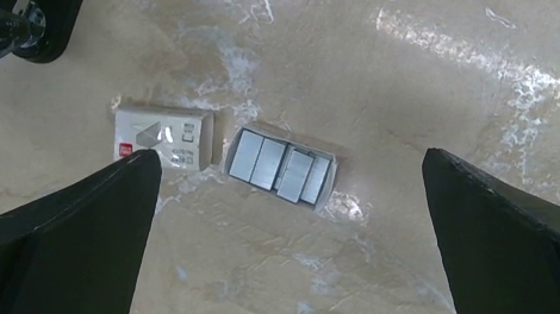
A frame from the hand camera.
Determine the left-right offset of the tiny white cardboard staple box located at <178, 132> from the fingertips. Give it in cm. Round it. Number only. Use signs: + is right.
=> -6
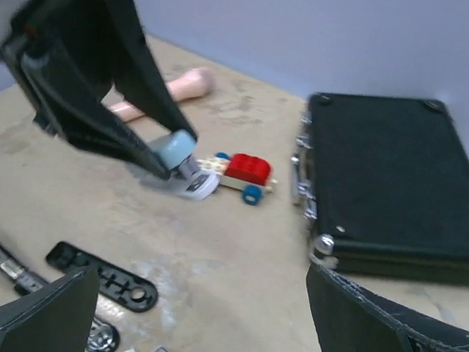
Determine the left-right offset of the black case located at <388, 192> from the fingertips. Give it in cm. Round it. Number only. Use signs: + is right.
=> 22
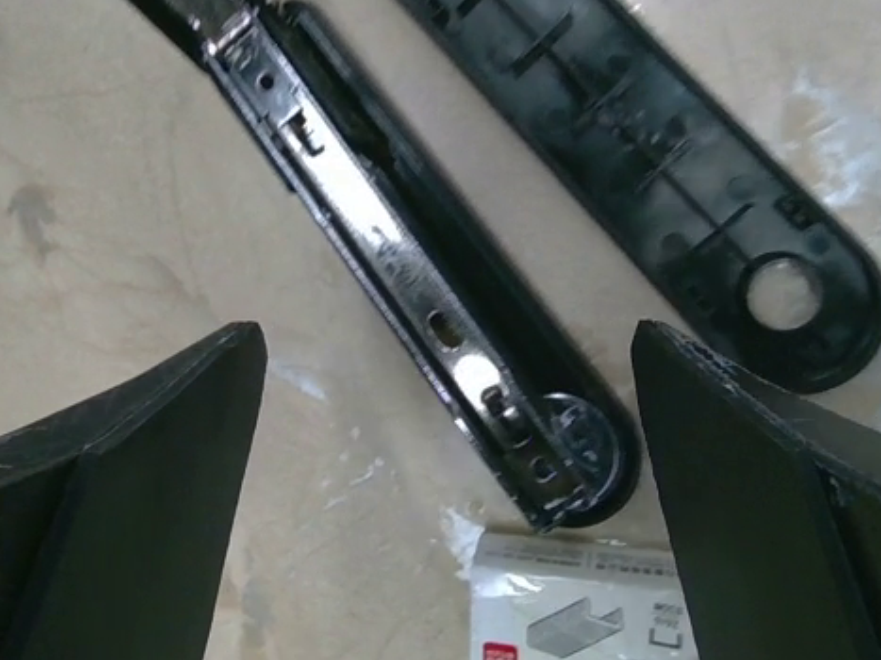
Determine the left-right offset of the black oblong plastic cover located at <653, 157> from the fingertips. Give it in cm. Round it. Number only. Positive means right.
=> 5
